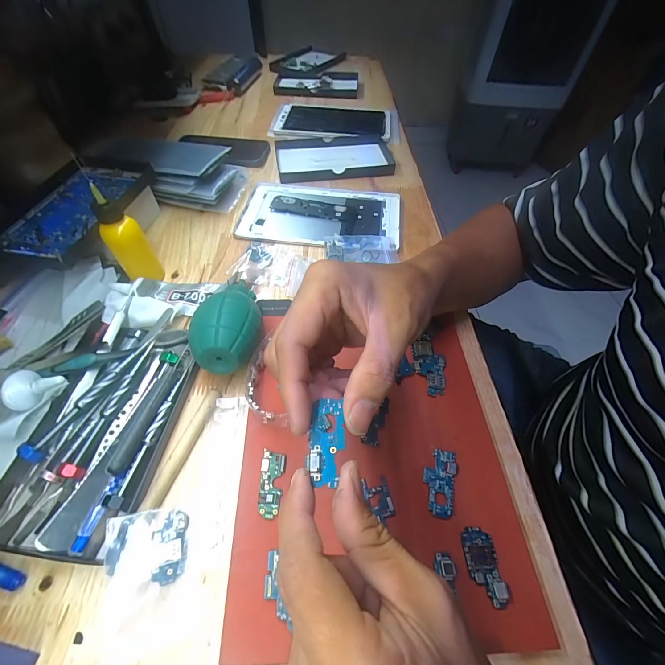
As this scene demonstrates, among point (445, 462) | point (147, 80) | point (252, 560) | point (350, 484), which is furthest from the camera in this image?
point (147, 80)

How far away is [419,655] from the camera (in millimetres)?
101

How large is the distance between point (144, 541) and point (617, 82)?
191.4cm

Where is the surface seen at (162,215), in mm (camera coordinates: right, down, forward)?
(-221, -152, 422)

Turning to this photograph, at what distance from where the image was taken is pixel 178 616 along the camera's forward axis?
19.4cm

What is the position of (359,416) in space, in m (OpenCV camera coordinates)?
(0.013, 0.042, 0.161)

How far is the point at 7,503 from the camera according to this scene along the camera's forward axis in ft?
0.740

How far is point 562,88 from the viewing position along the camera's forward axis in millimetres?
1226

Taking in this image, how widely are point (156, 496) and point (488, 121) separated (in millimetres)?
1620

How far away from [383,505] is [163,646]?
15.0cm

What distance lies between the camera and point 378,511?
8.87 inches

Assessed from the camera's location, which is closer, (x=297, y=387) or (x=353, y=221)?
(x=297, y=387)

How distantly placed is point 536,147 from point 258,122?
142.8 cm

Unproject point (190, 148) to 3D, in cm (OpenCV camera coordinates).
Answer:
(-19.0, -24.6, 43.2)

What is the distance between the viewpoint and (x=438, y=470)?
0.241 meters

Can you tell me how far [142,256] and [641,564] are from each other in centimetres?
50.2

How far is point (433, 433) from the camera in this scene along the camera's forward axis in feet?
0.847

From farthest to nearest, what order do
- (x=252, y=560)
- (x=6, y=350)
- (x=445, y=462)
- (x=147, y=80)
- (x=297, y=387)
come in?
(x=147, y=80) > (x=6, y=350) > (x=445, y=462) > (x=252, y=560) > (x=297, y=387)

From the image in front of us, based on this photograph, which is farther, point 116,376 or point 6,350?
point 6,350

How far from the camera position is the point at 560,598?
8.03 inches

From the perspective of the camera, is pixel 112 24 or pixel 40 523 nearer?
pixel 40 523

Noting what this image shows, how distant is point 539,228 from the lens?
30.7 centimetres

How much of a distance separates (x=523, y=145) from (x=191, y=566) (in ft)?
5.967
